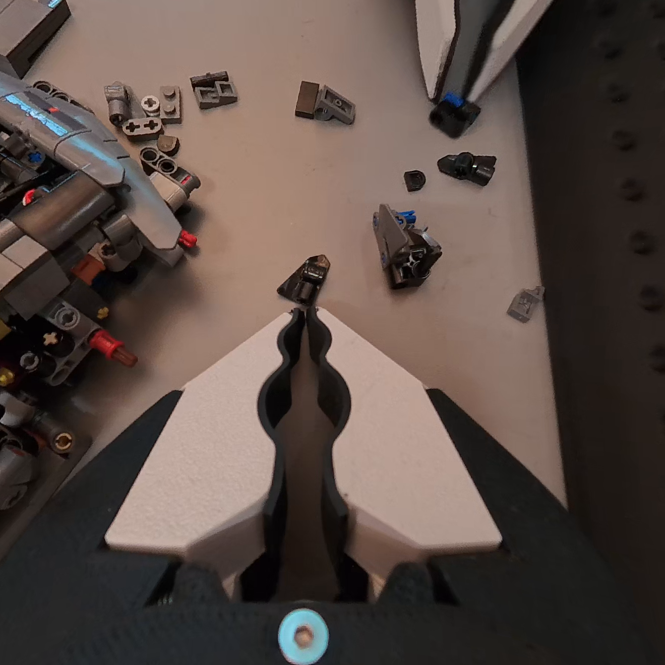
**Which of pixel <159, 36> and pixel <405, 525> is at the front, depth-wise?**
pixel <405, 525>

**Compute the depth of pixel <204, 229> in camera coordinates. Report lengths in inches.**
6.3

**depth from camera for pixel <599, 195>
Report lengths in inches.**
6.4

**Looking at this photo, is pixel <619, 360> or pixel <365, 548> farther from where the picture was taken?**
pixel <619, 360>

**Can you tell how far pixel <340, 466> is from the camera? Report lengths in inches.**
3.0

